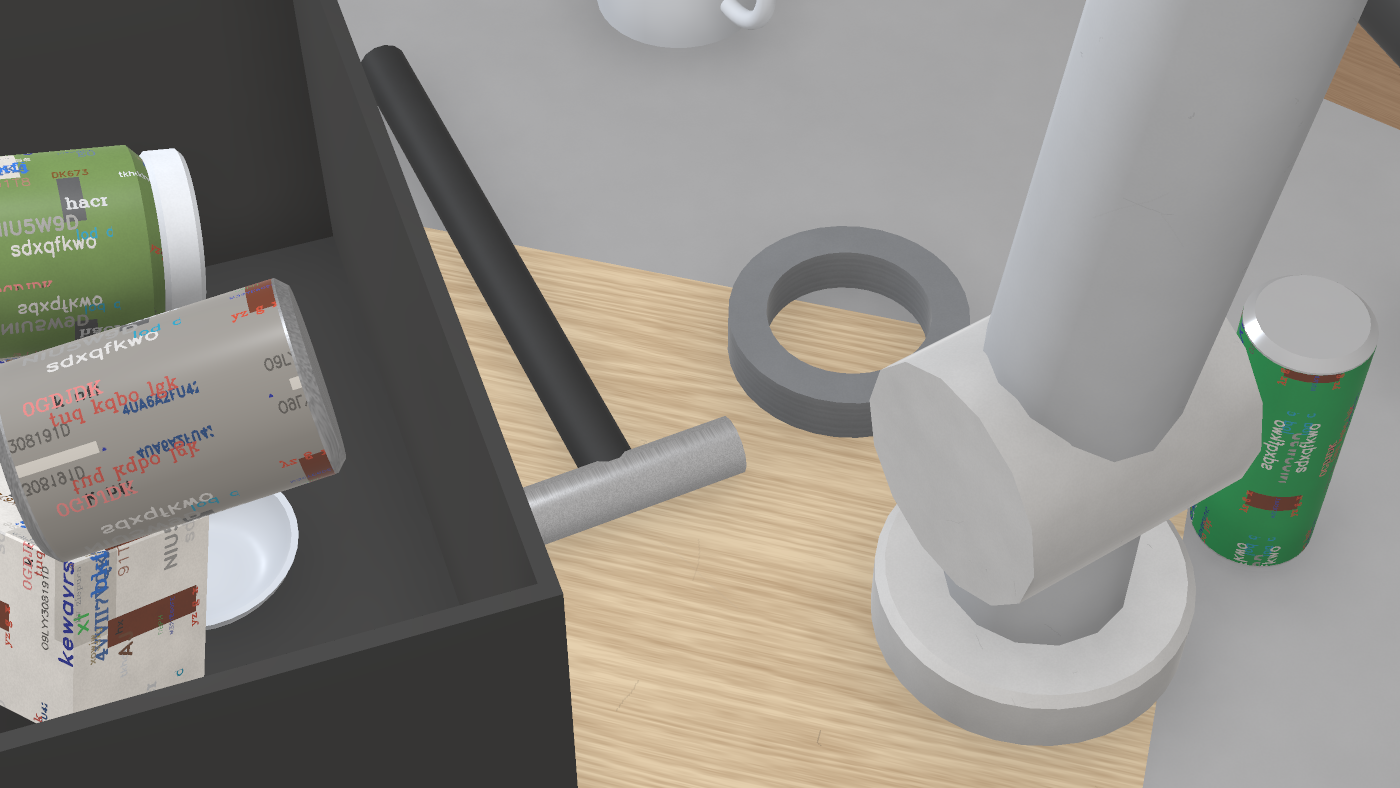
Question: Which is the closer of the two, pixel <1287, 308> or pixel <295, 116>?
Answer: pixel <1287, 308>

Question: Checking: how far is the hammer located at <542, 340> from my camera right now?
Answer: 102.4 cm

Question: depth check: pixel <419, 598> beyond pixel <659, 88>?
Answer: no

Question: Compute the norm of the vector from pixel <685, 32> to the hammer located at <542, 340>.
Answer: 24.2 cm

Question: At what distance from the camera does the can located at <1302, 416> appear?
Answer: 89.3 cm

